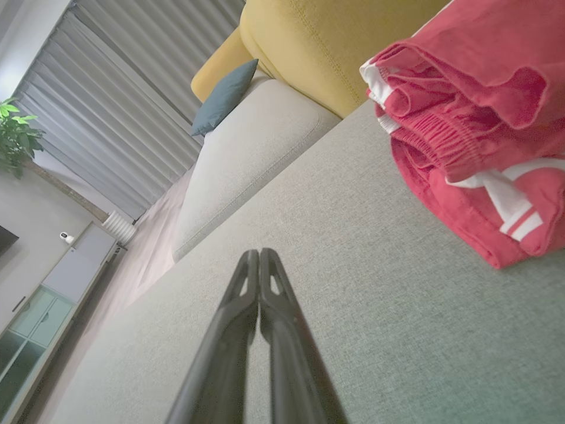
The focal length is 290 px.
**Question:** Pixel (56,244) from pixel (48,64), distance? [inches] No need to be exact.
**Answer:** approx. 83 in

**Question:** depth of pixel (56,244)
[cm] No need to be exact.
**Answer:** approx. 278 cm

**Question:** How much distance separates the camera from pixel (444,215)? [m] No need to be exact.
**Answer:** approx. 0.21 m

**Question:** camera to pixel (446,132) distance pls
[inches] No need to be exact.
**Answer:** approx. 7 in

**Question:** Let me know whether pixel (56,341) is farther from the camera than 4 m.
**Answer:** nope

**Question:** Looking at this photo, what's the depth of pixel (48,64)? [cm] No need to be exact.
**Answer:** approx. 316 cm

